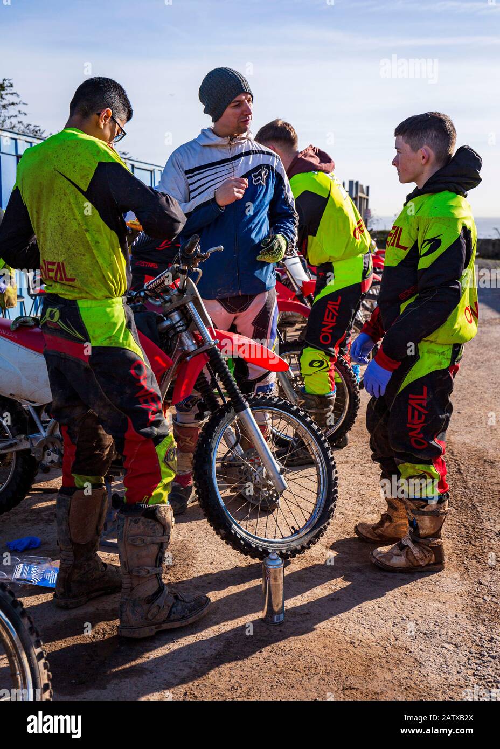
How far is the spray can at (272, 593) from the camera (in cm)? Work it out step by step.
Endpoints: (273, 553), (274, 624)
Real size ≈ 30.9 cm
Size in pixels = √((274 − 273)² + (624 − 553)²) = 71 px
Focal length ≈ 710 px
Depth = focal length × real size / size in pixels = 710 × 30.9 / 71 = 309.0 cm
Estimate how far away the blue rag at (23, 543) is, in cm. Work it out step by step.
Endpoints: (7, 549), (41, 540)
Real size ≈ 19.0 cm
Size in pixels = √((41 − 7)² + (549 − 540)²) = 35 px
Depth = focal length × real size / size in pixels = 710 × 19.0 / 35 = 385.4 cm
